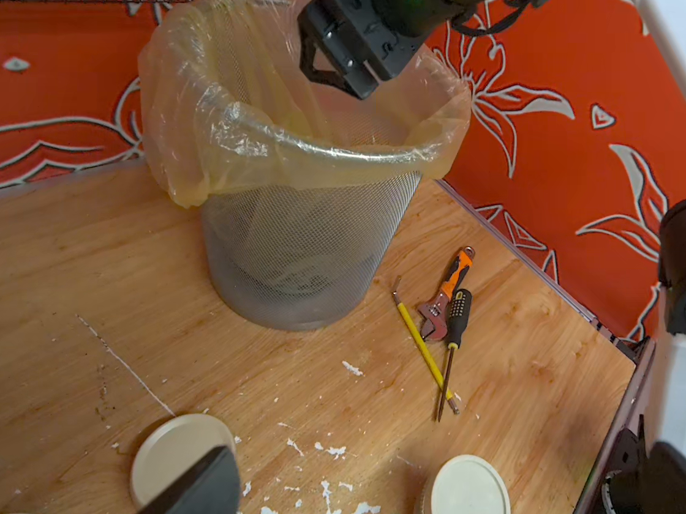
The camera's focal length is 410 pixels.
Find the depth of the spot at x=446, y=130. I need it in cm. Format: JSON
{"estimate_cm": 36.1}
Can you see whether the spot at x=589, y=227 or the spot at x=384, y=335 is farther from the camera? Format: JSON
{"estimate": "spot at x=589, y=227"}
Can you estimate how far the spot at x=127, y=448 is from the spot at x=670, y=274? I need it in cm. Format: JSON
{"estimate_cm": 49.0}
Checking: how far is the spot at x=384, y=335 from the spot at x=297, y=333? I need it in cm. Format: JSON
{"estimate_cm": 11.2}
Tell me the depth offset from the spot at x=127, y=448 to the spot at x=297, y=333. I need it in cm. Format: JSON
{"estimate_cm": 10.0}
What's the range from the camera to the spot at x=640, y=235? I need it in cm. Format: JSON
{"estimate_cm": 61.0}
